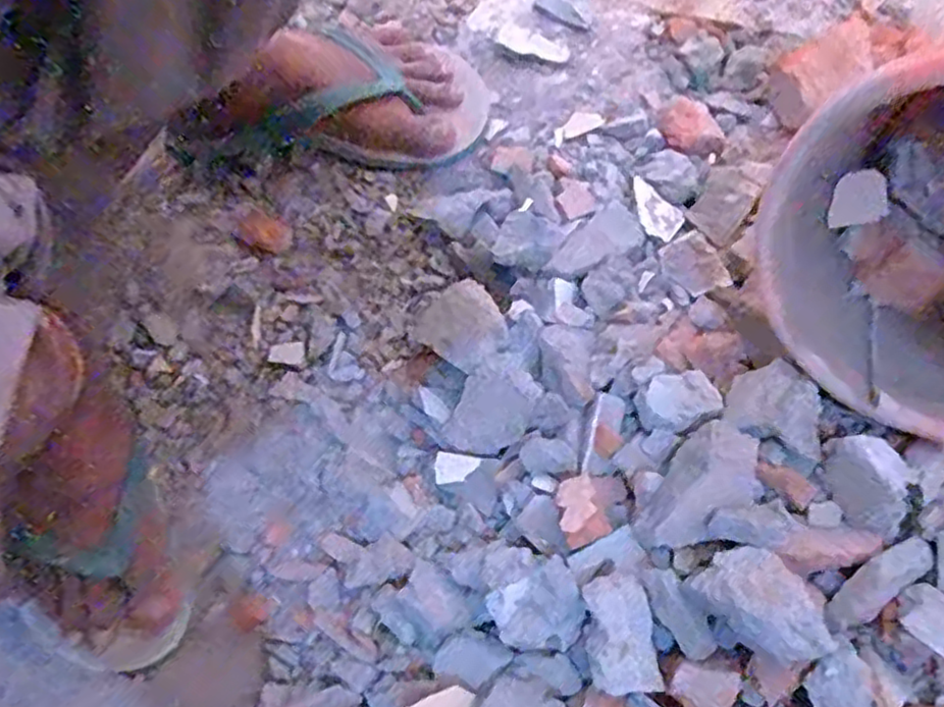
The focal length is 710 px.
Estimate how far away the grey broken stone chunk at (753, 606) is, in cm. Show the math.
Edges: (714, 555), (823, 657)
True size ≈ 8.7 cm
Apparent size = √((823 − 714)² + (657 − 555)²) = 149 px
Depth = focal length × true size ÷ apparent size = 710 × 8.7 ÷ 149 = 41.5 cm
